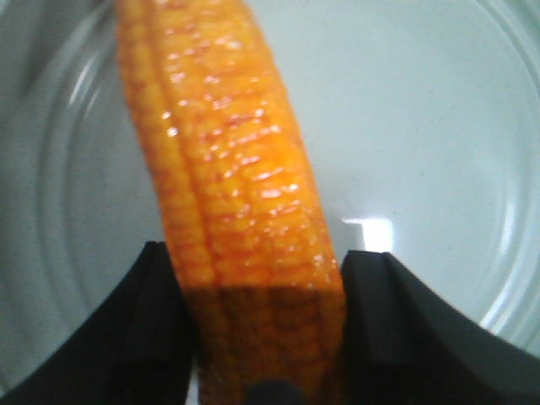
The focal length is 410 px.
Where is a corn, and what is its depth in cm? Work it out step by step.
Position in the image: (250, 246)
Endpoints: (162, 217), (313, 180)
Span in the image = sqrt((313 - 162)^2 + (217 - 180)^2) = 155 px
Real span ≈ 3.3 cm
Distance = focal length * real span / span in the image = 410 * 3.3 / 155 = 8.7 cm
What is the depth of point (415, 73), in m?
0.13
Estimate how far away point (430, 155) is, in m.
0.14
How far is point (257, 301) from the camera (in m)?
0.08
